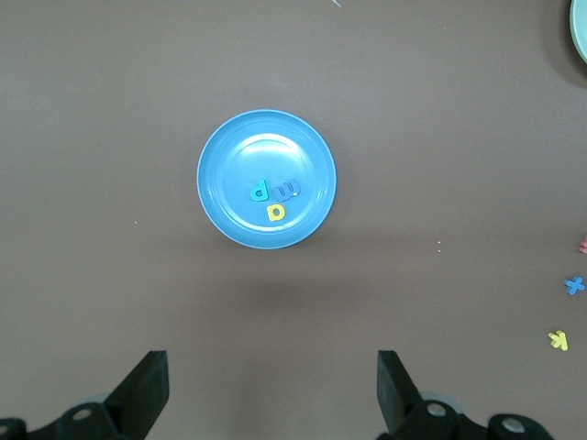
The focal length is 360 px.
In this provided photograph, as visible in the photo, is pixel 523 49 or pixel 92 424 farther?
pixel 523 49

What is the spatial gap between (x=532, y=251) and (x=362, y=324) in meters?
0.286

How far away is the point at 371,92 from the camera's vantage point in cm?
50.4

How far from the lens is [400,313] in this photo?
56.4 cm

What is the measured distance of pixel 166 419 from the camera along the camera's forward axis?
1.968 ft

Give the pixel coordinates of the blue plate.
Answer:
(234,155)

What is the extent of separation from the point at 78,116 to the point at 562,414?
0.904 meters

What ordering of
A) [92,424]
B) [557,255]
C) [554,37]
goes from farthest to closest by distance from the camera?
1. [557,255]
2. [554,37]
3. [92,424]

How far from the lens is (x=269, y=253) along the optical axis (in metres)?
0.547

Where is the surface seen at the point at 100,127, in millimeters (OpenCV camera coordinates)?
(-285, -140, 513)

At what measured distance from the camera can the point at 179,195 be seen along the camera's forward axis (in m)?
0.531

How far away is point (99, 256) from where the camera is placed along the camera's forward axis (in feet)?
1.799

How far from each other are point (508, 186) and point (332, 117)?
0.283 meters

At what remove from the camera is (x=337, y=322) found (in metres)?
0.567

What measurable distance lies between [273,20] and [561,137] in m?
0.447

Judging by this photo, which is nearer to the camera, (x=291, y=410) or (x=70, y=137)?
(x=70, y=137)

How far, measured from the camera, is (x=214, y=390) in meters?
0.589

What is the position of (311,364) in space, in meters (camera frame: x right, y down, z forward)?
(0.025, 0.230, 0.581)
